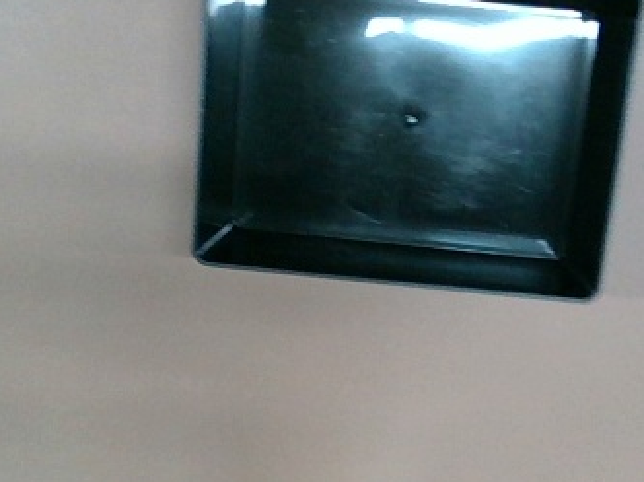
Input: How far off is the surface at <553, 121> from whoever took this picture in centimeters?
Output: 63.9
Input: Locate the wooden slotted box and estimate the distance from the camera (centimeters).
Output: No wooden slotted box visible.
